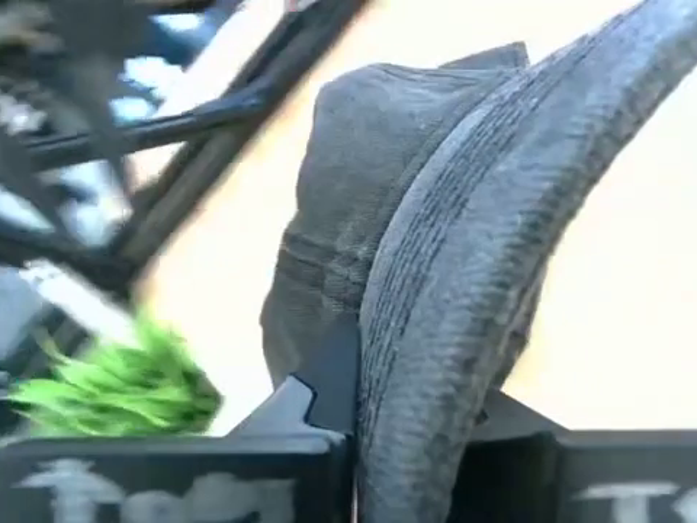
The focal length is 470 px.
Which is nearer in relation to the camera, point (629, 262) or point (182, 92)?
point (629, 262)

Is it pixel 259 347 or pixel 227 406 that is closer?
pixel 227 406

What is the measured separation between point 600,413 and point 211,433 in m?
0.23

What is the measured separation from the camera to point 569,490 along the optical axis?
38 millimetres

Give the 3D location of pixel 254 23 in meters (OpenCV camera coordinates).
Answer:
(-0.104, -0.262, 0.517)

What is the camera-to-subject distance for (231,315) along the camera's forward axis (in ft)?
1.37

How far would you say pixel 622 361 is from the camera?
0.817 ft

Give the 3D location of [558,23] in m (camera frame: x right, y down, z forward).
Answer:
(0.142, -0.161, 0.325)

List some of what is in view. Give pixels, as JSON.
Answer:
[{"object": "crown", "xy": [362, 189]}]

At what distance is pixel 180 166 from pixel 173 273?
117 millimetres

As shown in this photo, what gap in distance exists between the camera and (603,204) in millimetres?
276

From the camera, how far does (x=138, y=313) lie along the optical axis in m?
0.50

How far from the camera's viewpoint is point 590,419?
249 mm

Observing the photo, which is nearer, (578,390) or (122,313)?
(578,390)

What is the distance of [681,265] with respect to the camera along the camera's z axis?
9.73 inches

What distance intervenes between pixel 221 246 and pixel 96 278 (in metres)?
0.16

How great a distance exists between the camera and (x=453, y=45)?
368mm

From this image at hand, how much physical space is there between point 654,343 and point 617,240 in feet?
0.19
